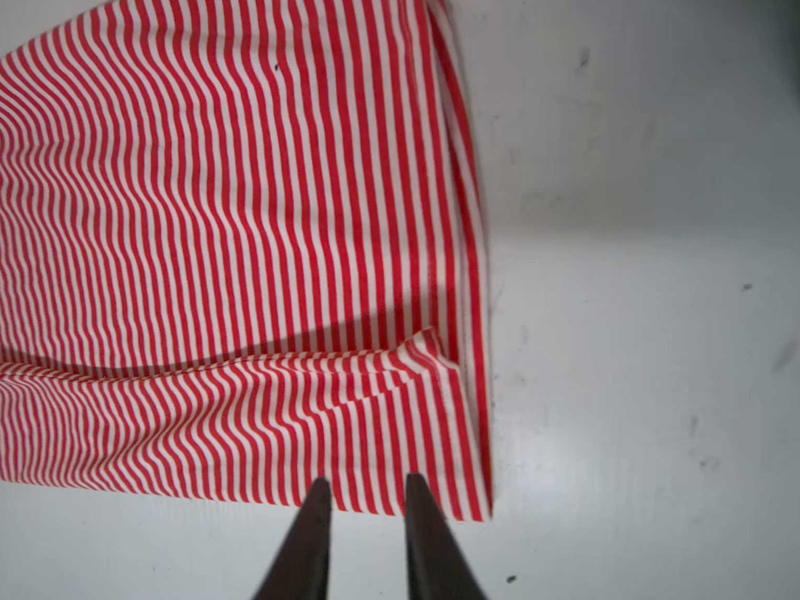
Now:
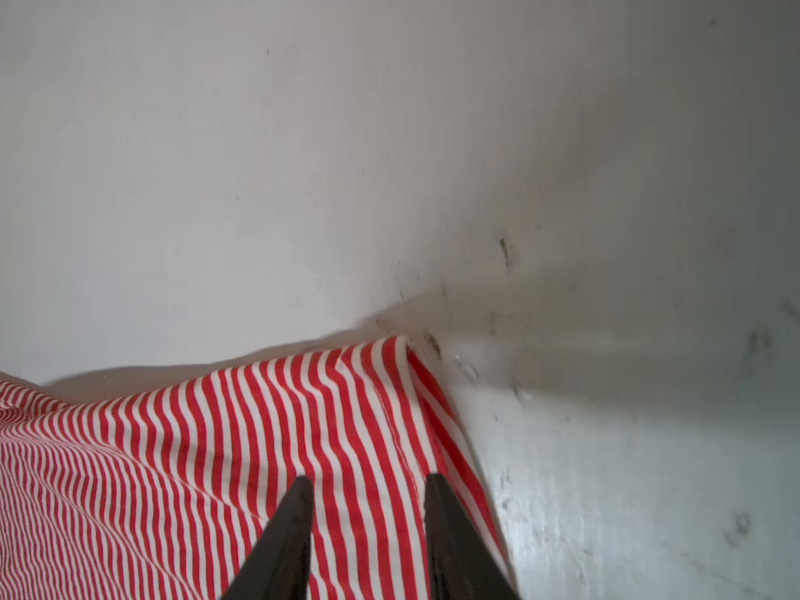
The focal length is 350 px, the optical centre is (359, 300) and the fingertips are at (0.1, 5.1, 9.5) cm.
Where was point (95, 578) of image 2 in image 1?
[67, 253]
